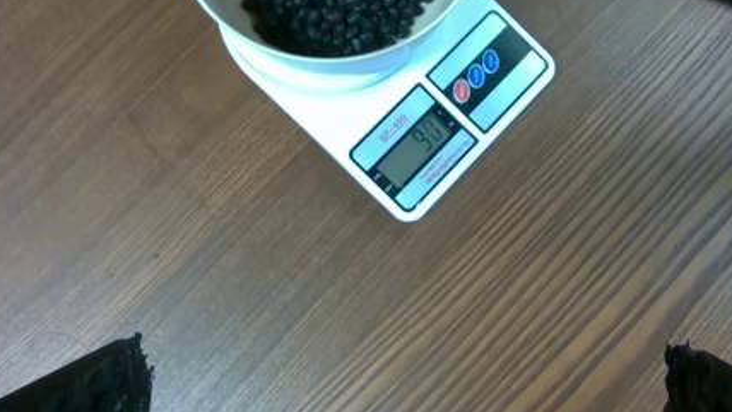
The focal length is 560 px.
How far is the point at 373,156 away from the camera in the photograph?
0.356m

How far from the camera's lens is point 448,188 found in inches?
14.63

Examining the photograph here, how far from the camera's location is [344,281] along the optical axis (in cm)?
36.9

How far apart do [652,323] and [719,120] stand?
152 millimetres

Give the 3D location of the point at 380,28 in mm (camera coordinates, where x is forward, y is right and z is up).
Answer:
(334, 9, 109)

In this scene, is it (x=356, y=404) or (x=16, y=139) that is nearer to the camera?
(x=356, y=404)

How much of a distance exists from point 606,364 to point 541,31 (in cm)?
23.3

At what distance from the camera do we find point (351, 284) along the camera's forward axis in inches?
14.50

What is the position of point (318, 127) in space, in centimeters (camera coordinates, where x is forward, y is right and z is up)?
(35.9, -2.9, 5.1)

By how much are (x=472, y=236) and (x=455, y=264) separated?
0.021 m

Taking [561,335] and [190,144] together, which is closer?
[561,335]

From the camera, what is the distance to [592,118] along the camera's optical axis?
37.2 centimetres

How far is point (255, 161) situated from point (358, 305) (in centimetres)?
11.8

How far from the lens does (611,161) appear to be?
36.8cm

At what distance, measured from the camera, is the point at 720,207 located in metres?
0.360

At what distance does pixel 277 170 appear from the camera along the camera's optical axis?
1.246ft

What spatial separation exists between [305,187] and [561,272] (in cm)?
18.0

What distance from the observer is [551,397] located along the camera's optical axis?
35.4 centimetres

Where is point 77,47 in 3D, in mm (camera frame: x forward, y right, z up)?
(399, -199, 111)

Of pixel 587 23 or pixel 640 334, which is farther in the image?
pixel 587 23

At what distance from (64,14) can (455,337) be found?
0.351 metres
